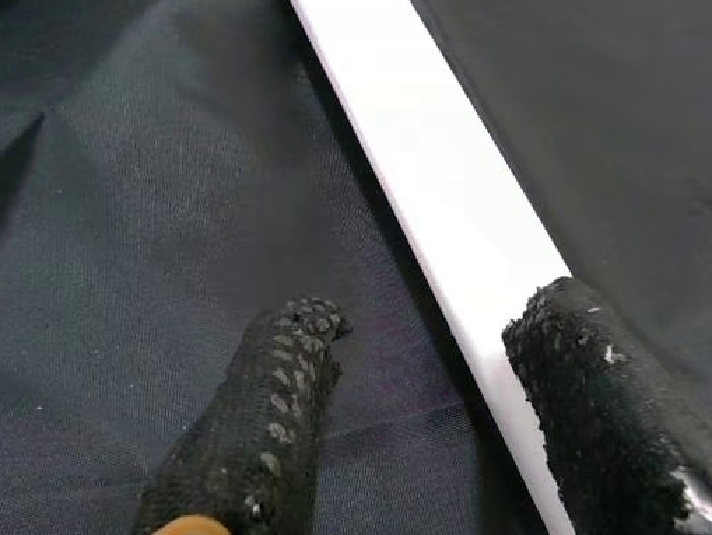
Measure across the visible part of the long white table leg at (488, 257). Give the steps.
Physical size ~ 3.0 cm
Opposite edges: (430, 286), (545, 230)
Size in pixels = sqrt((545 - 430)**2 + (286 - 230)**2) = 128 px
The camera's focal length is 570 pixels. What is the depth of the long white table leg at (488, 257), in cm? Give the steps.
Distance = focal length * physical size / size in pixels = 570 * 3.0 / 128 = 13.4 cm
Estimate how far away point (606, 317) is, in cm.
7.9
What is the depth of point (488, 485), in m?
0.122
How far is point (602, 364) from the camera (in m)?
0.070
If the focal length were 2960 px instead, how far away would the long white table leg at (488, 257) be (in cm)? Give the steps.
Distance = focal length * physical size / size in pixels = 2960 * 3.0 / 128 = 69.4 cm
